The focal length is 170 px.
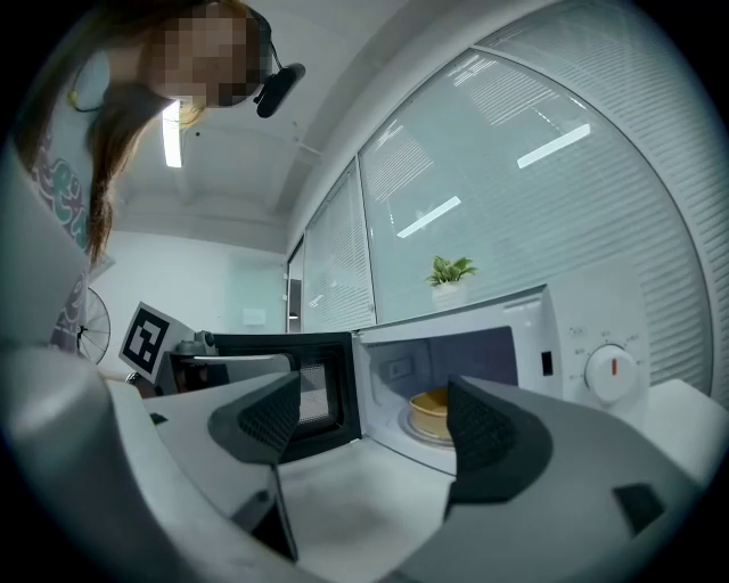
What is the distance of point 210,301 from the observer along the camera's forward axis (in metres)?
1.770

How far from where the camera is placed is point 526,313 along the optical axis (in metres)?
0.134

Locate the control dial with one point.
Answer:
[611, 371]

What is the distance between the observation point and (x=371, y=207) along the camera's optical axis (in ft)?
2.919

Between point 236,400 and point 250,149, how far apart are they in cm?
292.5

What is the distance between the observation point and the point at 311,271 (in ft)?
5.176

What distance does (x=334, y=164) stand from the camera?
1451mm

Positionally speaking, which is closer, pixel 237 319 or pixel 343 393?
pixel 343 393

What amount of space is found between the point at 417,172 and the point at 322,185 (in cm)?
132.5

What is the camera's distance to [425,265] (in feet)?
1.940

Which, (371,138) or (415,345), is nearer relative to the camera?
(415,345)

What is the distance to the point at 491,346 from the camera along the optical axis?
0.363 metres

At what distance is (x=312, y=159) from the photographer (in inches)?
71.28

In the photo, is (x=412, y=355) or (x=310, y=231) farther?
(x=310, y=231)

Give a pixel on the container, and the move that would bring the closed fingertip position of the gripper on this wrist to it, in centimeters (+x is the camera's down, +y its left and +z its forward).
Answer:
(428, 412), offset (14.0, -10.3, 12.7)

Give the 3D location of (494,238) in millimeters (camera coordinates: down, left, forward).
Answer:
(-149, -352, 406)

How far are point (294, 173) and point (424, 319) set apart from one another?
291.1cm

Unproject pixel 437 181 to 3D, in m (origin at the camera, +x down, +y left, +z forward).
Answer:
(-0.423, -0.265, 0.566)

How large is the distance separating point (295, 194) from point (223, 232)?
51.69 inches
